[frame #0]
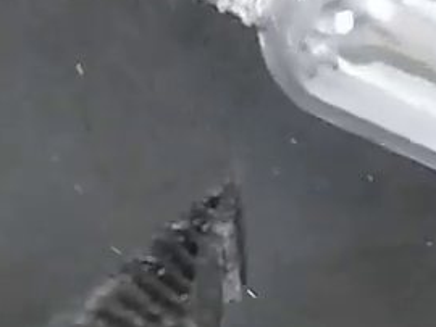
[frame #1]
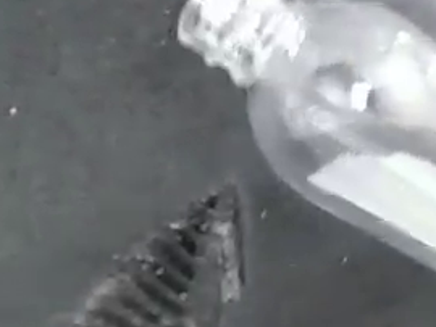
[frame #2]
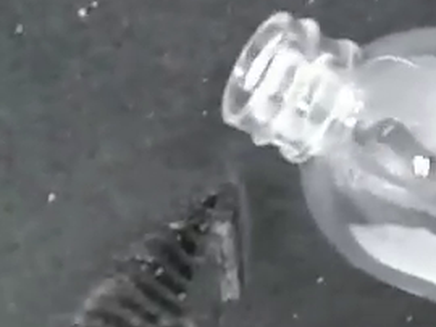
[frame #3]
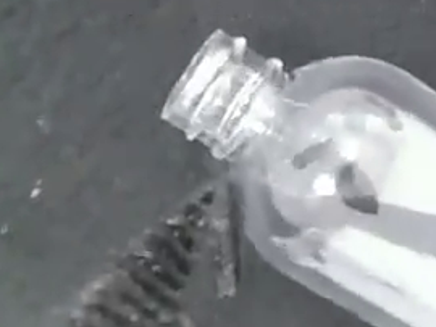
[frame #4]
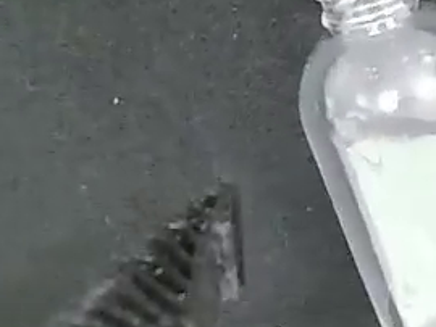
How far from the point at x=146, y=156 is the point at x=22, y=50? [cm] ~3.6 cm
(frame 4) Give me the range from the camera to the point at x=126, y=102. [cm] Close to 17.0 cm.
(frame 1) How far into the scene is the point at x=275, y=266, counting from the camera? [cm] Somewhere near 16.7 cm.
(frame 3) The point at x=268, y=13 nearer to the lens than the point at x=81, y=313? No.
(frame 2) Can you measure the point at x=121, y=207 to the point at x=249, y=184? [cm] About 2.3 cm, straight-line.
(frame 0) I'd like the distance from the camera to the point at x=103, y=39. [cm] I'd say 17.2 cm.
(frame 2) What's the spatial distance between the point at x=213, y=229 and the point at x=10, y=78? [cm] roughly 4.2 cm
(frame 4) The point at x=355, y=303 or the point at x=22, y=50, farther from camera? It's the point at x=355, y=303.
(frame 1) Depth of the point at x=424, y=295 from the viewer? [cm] Its depth is about 17.6 cm.
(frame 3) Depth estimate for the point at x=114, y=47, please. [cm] Close to 14.5 cm.
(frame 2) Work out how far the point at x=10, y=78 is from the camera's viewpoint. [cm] About 12.6 cm.
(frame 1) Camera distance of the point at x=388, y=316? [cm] About 17.8 cm from the camera.
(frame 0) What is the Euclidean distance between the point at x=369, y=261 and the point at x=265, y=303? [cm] It's about 3.1 cm.
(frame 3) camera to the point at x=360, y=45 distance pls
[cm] Around 14.4 cm.
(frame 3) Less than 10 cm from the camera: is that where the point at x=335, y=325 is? No.
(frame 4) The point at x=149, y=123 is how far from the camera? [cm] Approximately 17.2 cm.
